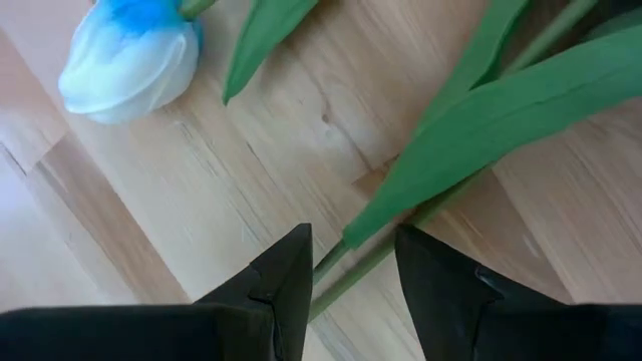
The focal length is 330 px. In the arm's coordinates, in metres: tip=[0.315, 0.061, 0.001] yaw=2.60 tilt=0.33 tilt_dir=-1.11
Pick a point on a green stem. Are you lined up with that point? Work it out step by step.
Green stem: pixel (352, 277)
Where the gripper would land: (354, 240)
Offset right in the picture ≈ -0.003 m
Offset up in the picture ≈ -0.018 m
Picture right, in the arm's axes = (cos(yaw), sin(yaw)) = (cos(2.60), sin(2.60)) = (-0.857, 0.516)
Picture up, in the arm's axes = (-sin(yaw), cos(yaw)) = (-0.516, -0.857)
Move = offset right * picture right + offset up * picture up = -0.003 * (-0.857, 0.516) + (-0.018) * (-0.516, -0.857) = (0.012, 0.014) m
Target = tip + move = (0.315, 0.061) + (0.012, 0.014) = (0.327, 0.075) m
Length of the move = sqrt(0.012^2 + 0.014^2) = 0.018 m
Lined up (within 0.02 m)? 0.018 < 0.02, so yes
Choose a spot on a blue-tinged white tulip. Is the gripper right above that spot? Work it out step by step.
Blue-tinged white tulip: pixel (130, 55)
Where the gripper would land: (354, 240)
Offset right in the picture ≈ -0.066 m
Offset up in the picture ≈ 0.059 m
Picture right, in the arm's axes = (cos(yaw), sin(yaw)) = (cos(2.60), sin(2.60)) = (-0.857, 0.516)
Picture up, in the arm's axes = (-sin(yaw), cos(yaw)) = (-0.516, -0.857)
Move = offset right * picture right + offset up * picture up = -0.066 * (-0.857, 0.516) + 0.059 * (-0.516, -0.857) = (0.026, -0.085) m
Target = tip + move = (0.315, 0.061) + (0.026, -0.085) = (0.341, -0.024) m
Length of the move = sqrt(0.026^2 + (-0.085)^2) = 0.089 m
Lined up (within 0.02 m)? 0.089 >= 0.02, so no
